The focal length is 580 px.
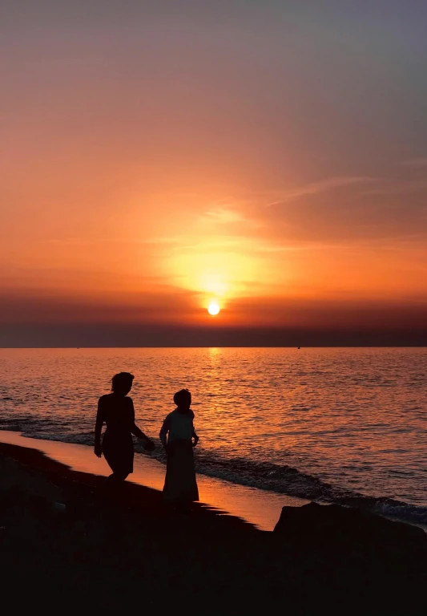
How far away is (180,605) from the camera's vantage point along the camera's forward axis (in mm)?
5617

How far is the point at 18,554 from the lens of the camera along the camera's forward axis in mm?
6453

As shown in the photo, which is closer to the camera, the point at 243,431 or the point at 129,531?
the point at 129,531

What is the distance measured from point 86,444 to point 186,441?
14.0 m

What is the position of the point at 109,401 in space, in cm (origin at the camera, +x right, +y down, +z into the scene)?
(-159, 143, 883)

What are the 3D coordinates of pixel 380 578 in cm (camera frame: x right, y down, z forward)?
(192, 310, 662)

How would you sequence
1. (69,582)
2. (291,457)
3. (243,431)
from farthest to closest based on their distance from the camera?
(243,431)
(291,457)
(69,582)

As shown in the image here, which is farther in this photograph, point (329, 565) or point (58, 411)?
point (58, 411)

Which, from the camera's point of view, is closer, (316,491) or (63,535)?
(63,535)

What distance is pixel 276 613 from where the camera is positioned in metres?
5.62

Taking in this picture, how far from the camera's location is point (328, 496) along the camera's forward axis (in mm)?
15148

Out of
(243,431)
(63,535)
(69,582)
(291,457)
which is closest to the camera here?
(69,582)

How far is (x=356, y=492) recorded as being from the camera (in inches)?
615

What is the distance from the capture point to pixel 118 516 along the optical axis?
8.31 meters

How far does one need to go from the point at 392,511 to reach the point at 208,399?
35.4m

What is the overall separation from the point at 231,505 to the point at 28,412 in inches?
995

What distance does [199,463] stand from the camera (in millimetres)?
19312

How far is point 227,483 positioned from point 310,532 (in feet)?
27.6

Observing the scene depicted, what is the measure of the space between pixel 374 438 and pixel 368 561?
21.2 meters

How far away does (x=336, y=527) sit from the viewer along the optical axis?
7840 mm

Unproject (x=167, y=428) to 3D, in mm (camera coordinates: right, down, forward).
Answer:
(-746, 1969, 9438)

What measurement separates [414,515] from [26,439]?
15.5 m

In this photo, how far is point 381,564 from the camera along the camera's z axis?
6.98m
